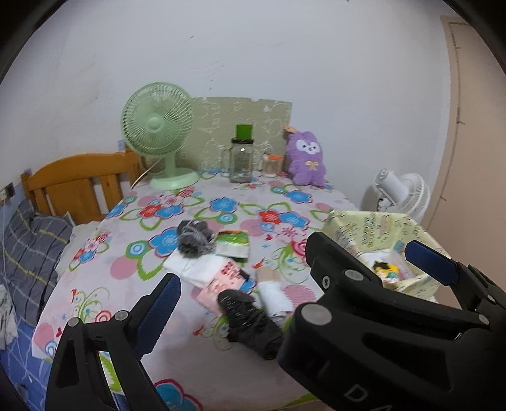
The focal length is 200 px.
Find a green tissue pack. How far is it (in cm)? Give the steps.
Location: (234, 245)
Endpoints: (215, 244), (249, 246)
Size in the image = √((249 - 215)² + (246 - 244)²) = 34 px
Actual size ≈ 5.3 cm
Depth = focal length · actual size / size in the image = 200 · 5.3 / 34 = 31.2 cm
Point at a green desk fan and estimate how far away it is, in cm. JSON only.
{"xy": [158, 133], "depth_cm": 42.3}
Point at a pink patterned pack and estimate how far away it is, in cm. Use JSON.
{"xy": [221, 279], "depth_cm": 25.8}
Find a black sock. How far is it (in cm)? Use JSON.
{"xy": [253, 325], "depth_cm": 19.3}
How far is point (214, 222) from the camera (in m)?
0.416
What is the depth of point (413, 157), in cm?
77.7
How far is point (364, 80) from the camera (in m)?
0.570
